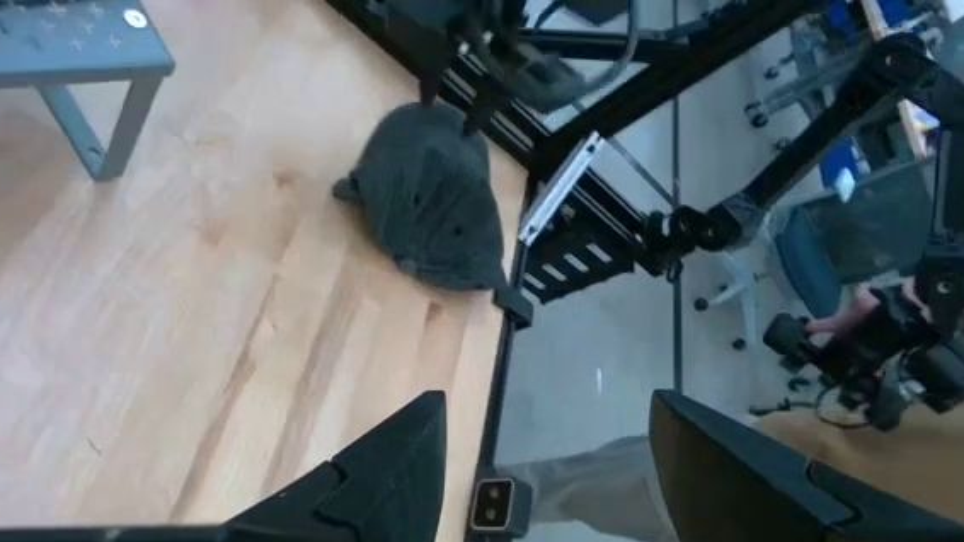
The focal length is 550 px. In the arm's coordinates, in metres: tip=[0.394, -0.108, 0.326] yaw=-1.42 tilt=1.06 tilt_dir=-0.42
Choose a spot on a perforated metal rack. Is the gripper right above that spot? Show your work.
Perforated metal rack: at (45, 45)
Going straight down, the gripper lands at: (124, 530)
Gap right in the picture ≈ -0.114 m
Gap up in the picture ≈ 0.188 m
Picture right, in the arm's axes = (cos(yaw), sin(yaw)) = (cos(-1.42), sin(-1.42)) = (0.150, -0.989)
Picture up, in the arm's axes = (-sin(yaw), cos(yaw)) = (0.989, 0.150)
Move = gap right * picture right + gap up * picture up = -0.114 * (0.150, -0.989) + 0.188 * (0.989, 0.150) = (0.169, 0.141) m
Goal = tip + move = (0.394, -0.108) + (0.169, 0.141) = (0.563, 0.033) m
Distance to move = sqrt(0.169^2 + 0.141^2) = 0.220 m
Lined up (within 0.02 m)? 0.220 >= 0.02, so no
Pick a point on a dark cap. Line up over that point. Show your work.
Dark cap: at (416, 181)
Going straight down, the gripper lands at: (124, 530)
Gap right in the picture ≈ 0.142 m
Gap up in the picture ≈ 0.309 m
Picture right, in the arm's axes = (cos(yaw), sin(yaw)) = (cos(-1.42), sin(-1.42)) = (0.150, -0.989)
Picture up, in the arm's axes = (-sin(yaw), cos(yaw)) = (0.989, 0.150)
Move = gap right * picture right + gap up * picture up = 0.142 * (0.150, -0.989) + 0.309 * (0.989, 0.150) = (0.327, -0.094) m
Goal = tip + move = (0.394, -0.108) + (0.327, -0.094) = (0.721, -0.202) m
Distance to move = sqrt(0.327^2 + (-0.094)^2) = 0.340 m
Lined up to begin with (within 0.02 m)? 0.340 >= 0.02, so no
